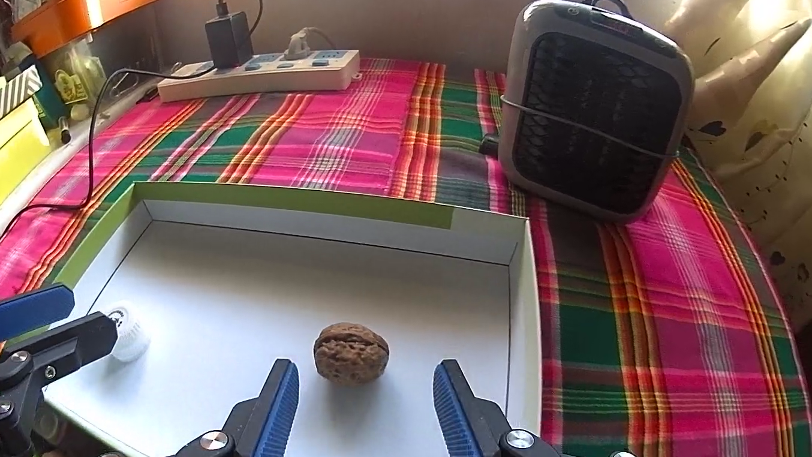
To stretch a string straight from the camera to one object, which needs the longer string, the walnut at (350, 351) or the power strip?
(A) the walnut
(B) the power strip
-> B
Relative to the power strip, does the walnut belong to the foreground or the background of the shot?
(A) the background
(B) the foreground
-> B
